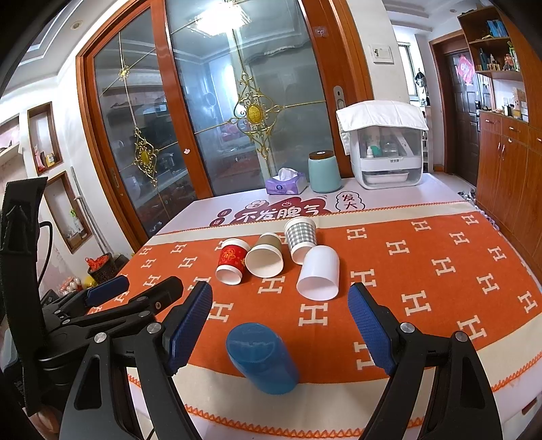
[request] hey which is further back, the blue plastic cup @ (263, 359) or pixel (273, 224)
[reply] Pixel (273, 224)
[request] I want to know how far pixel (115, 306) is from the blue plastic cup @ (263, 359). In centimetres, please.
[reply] 51.8 centimetres
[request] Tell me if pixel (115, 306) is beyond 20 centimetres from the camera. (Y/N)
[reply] Y
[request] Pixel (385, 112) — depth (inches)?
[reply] 20.7 inches
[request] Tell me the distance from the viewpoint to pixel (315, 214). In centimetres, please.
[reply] 61.5 centimetres
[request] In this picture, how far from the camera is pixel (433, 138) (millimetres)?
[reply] 2345 millimetres
